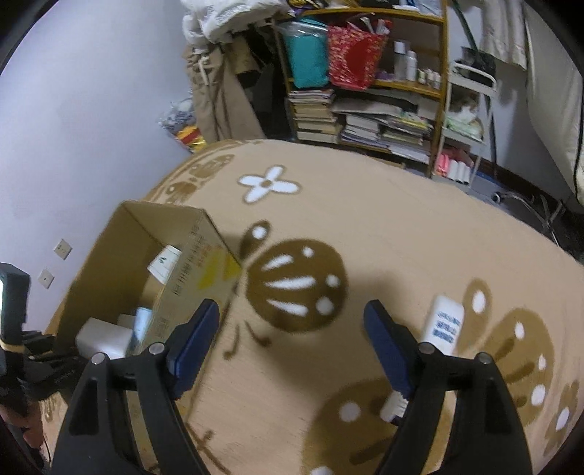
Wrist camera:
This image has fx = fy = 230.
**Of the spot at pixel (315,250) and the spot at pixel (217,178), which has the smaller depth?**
the spot at pixel (315,250)

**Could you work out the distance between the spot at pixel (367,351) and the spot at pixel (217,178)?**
382 mm

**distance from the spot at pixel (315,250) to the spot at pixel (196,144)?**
1082 mm

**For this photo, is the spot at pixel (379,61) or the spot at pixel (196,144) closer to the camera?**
the spot at pixel (379,61)

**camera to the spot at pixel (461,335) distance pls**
177 mm

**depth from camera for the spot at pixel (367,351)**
195 mm

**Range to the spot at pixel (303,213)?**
307 mm

